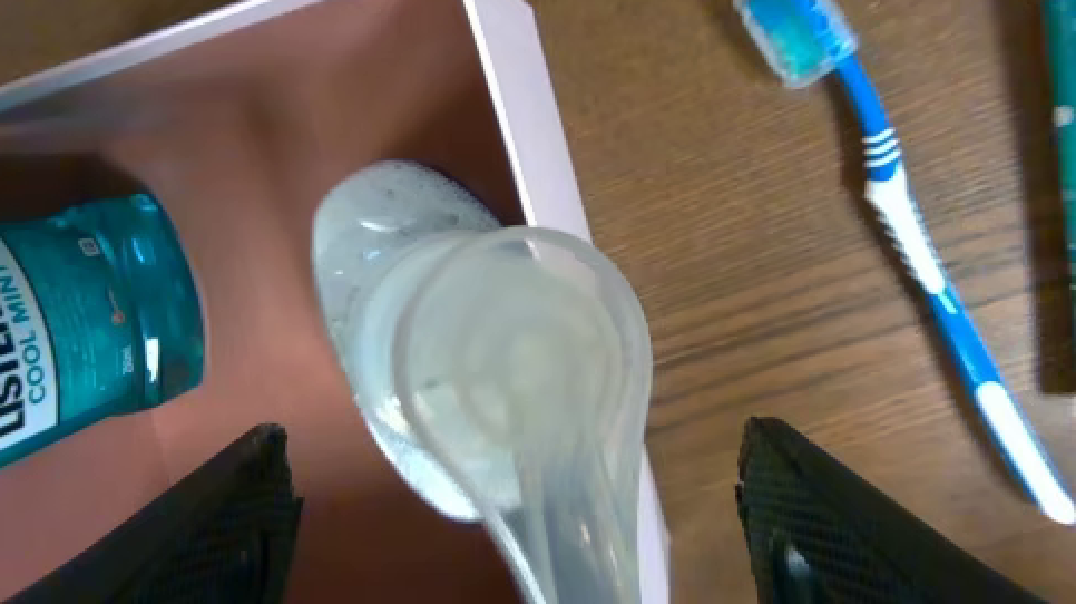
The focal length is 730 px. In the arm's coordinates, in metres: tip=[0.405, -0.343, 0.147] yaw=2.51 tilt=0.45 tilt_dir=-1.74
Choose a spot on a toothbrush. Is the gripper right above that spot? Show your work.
Toothbrush: at (794, 21)
Going straight down, the gripper lands at: (618, 280)
Offset right in the picture: about 0.052 m
Offset up in the picture: about 0.081 m
Picture right, in the arm's axes = (cos(yaw), sin(yaw)) = (cos(2.51), sin(2.51)) = (-0.807, 0.590)
Picture up, in the arm's axes = (-sin(yaw), cos(yaw)) = (-0.590, -0.807)
Move = offset right * picture right + offset up * picture up = 0.052 * (-0.807, 0.590) + 0.081 * (-0.590, -0.807) = (-0.090, -0.035) m
New position = tip + move = (0.405, -0.343) + (-0.090, -0.035) = (0.315, -0.378) m
Distance to move = sqrt((-0.090)^2 + (-0.035)^2) = 0.097 m
Lined up (within 0.02 m)? 0.097 >= 0.02, so no
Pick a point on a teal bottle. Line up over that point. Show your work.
Teal bottle: at (5, 333)
Going straight down, the gripper lands at: (618, 280)
Offset right in the picture: about -0.160 m
Offset up in the picture: about -0.009 m
Picture right, in the arm's axes = (cos(yaw), sin(yaw)) = (cos(2.51), sin(2.51)) = (-0.807, 0.590)
Picture up, in the arm's axes = (-sin(yaw), cos(yaw)) = (-0.590, -0.807)
Move = offset right * picture right + offset up * picture up = -0.160 * (-0.807, 0.590) + (-0.009) * (-0.590, -0.807) = (0.134, -0.087) m
New position = tip + move = (0.405, -0.343) + (0.134, -0.087) = (0.539, -0.430) m
Distance to move = sqrt(0.134^2 + (-0.087)^2) = 0.160 m
Lined up before moving (within 0.02 m)? 0.160 >= 0.02, so no
